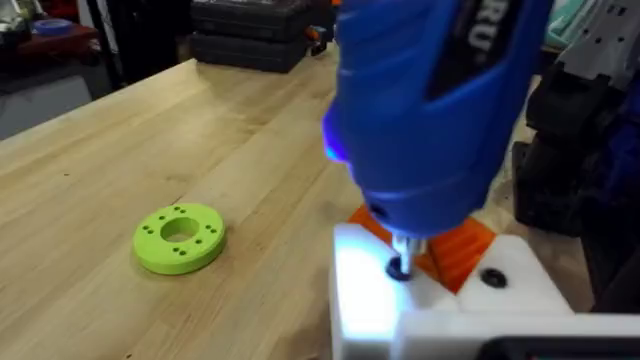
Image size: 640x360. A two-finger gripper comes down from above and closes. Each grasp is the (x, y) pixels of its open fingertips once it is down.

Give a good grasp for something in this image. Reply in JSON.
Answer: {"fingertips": [[179, 241], [238, 252]]}

